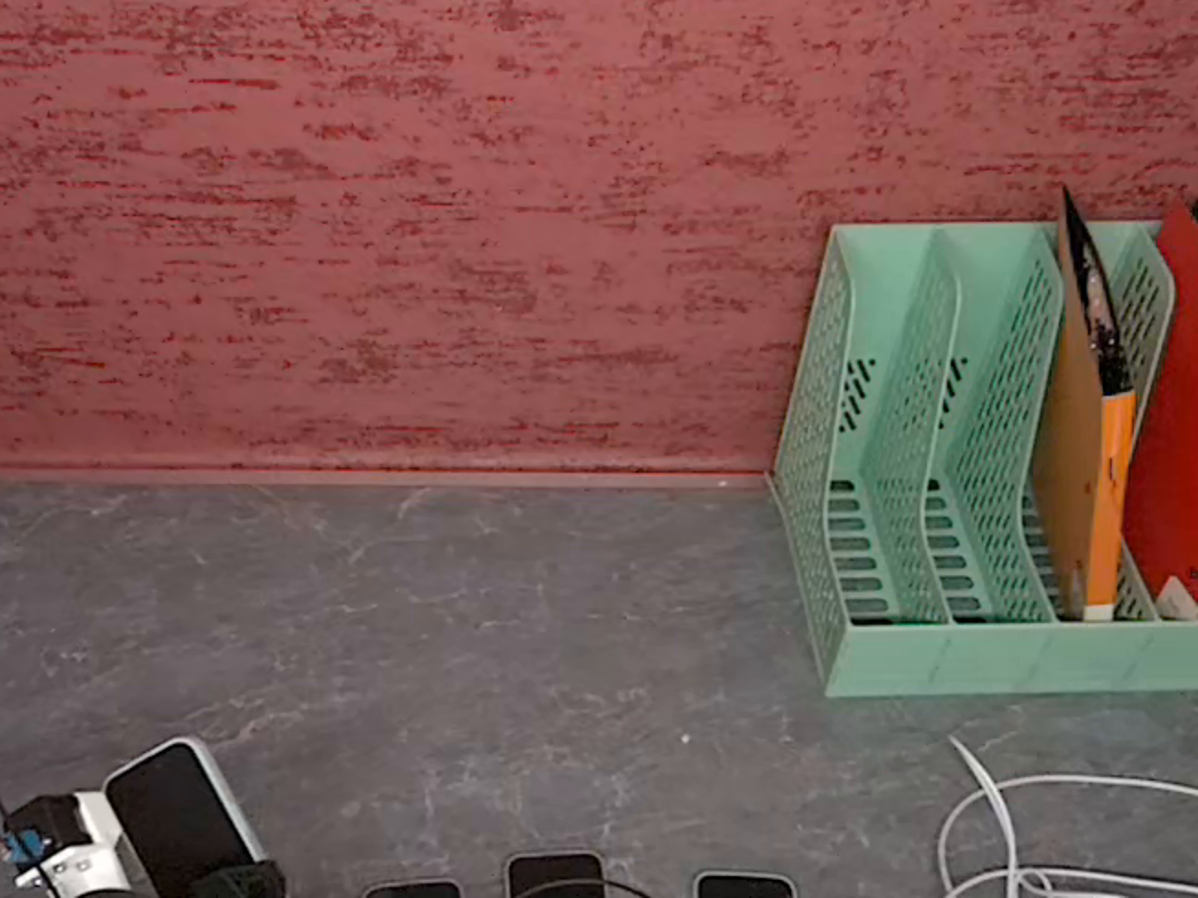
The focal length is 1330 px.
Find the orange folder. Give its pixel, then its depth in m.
(1092, 471), 0.916 m
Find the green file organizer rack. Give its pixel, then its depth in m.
(935, 530), 1.186 m
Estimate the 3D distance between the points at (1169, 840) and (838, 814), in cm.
25.2
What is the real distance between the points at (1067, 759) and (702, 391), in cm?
43.6
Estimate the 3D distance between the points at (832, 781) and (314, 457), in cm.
56.1
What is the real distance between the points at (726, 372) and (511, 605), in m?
0.283
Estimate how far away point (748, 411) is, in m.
1.211
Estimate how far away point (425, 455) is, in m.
1.252
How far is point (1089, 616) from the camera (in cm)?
103.7
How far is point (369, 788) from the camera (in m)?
1.029
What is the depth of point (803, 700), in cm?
108.9
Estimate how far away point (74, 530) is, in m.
1.196
